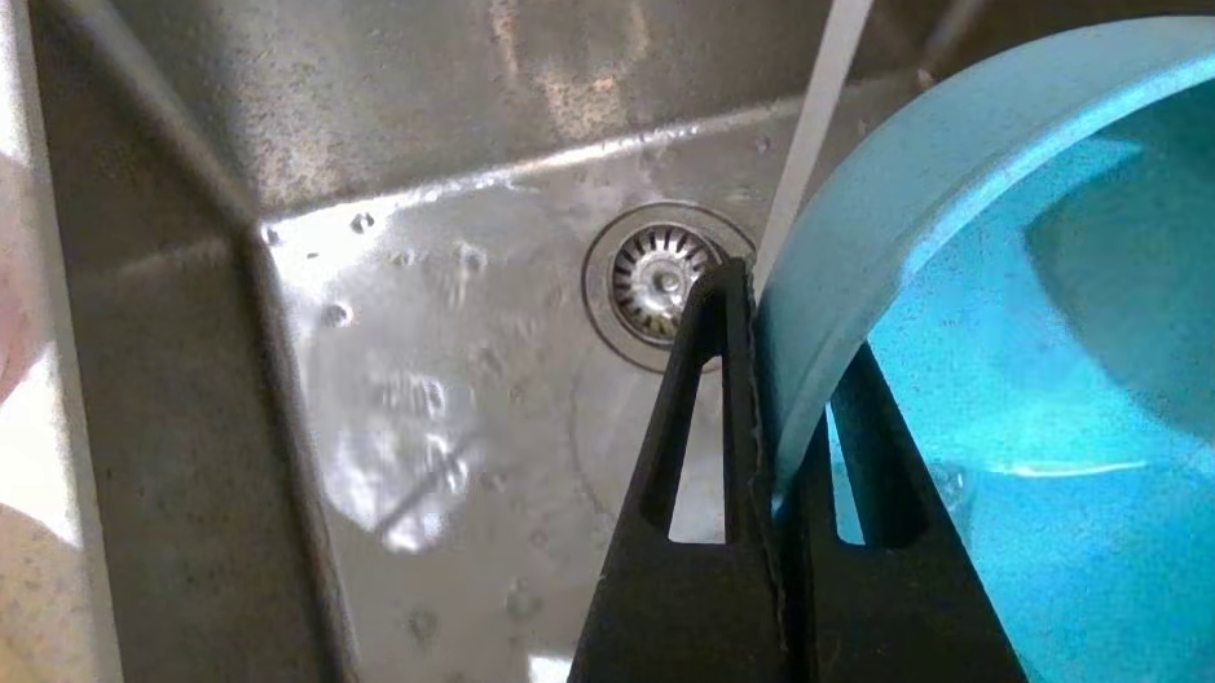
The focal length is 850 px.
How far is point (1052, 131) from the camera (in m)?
0.093
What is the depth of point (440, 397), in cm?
48.2
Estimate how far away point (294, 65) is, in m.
0.403
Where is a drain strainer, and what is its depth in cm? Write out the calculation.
Location: (664, 241)
Opposite edges: (604, 337), (701, 209)
Size in the image = √((701 - 604)² + (337 - 209)²) = 161 px
True size ≈ 10.4 cm
Depth = focal length × true size / size in the image = 850 × 10.4 / 161 = 54.9 cm
